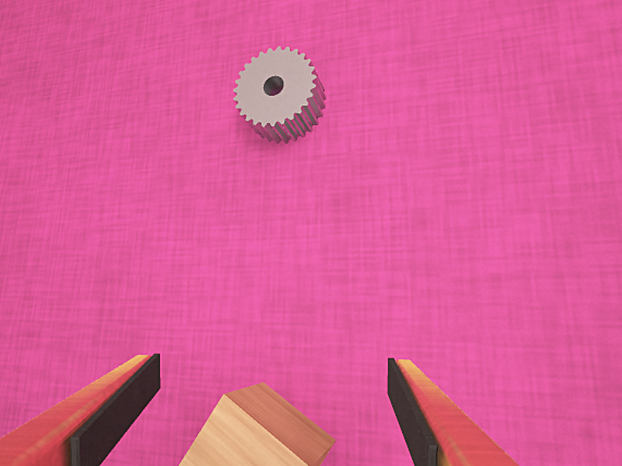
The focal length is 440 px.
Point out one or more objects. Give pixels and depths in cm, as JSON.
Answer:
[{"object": "gear", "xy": [289, 105], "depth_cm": 23.4}, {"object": "cube", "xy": [253, 445], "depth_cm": 17.8}]

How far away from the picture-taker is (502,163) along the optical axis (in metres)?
0.221

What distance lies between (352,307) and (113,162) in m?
0.186

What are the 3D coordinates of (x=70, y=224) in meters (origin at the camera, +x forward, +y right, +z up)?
(0.287, -0.160, 0.005)

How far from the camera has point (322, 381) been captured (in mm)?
222

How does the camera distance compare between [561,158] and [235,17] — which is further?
[235,17]

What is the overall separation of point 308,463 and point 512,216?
14.6 cm

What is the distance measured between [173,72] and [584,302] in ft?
0.892

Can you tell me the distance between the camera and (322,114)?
0.253 metres

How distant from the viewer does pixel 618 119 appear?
0.693 feet

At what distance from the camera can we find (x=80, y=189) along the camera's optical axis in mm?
291

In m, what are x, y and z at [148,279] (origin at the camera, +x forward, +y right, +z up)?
(0.262, -0.098, -0.028)

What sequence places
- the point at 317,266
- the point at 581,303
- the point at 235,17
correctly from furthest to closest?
the point at 235,17, the point at 317,266, the point at 581,303

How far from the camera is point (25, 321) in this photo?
280 millimetres

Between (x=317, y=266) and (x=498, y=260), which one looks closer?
(x=498, y=260)

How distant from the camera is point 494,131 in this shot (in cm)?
22.6

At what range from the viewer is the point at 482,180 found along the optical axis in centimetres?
22.2

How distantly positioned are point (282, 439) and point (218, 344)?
77 mm
